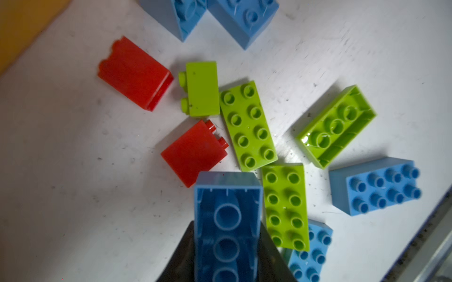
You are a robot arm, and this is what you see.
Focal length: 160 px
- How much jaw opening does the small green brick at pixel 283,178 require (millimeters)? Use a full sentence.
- A grasp on the small green brick at pixel 283,178 requires a jaw opening of about 31 millimeters.
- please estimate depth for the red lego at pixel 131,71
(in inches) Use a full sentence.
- Measured from the camera, the red lego at pixel 131,71 is 4.3 inches away.
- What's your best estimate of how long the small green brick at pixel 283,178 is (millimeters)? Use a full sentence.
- The length of the small green brick at pixel 283,178 is about 62 millimeters.
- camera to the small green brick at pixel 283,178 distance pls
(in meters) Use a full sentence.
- From the viewpoint of this photo, the small green brick at pixel 283,178 is 0.123 meters away.
